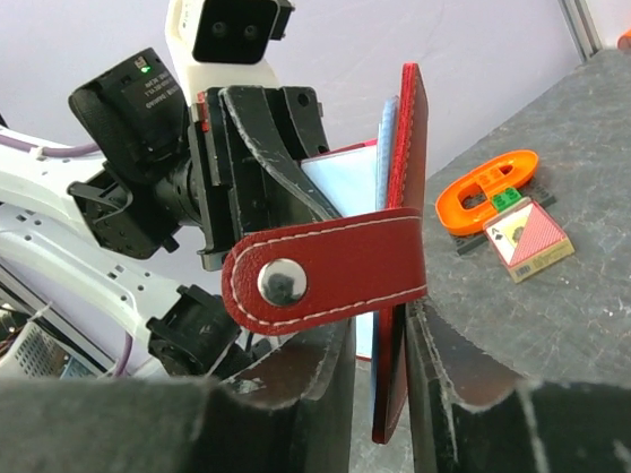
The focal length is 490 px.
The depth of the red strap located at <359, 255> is 10.6 cm.
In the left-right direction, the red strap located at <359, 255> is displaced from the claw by 0.4 cm left.
